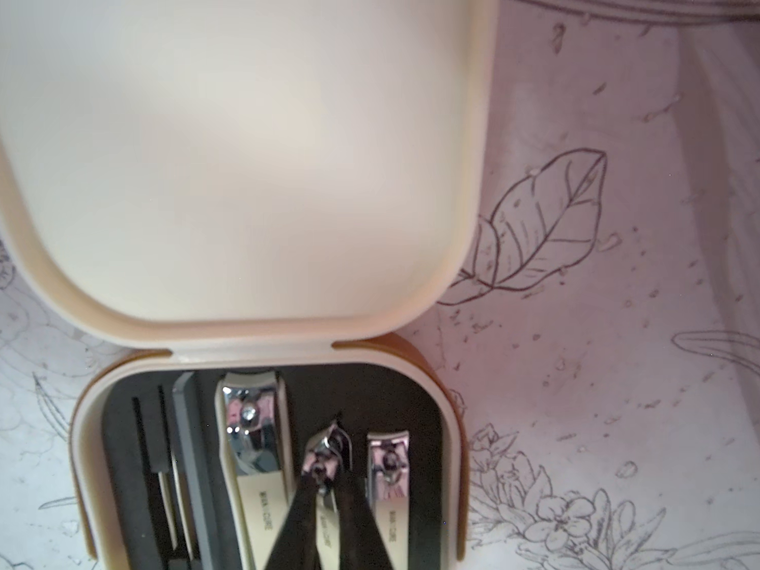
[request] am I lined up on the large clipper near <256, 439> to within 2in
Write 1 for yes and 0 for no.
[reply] 1
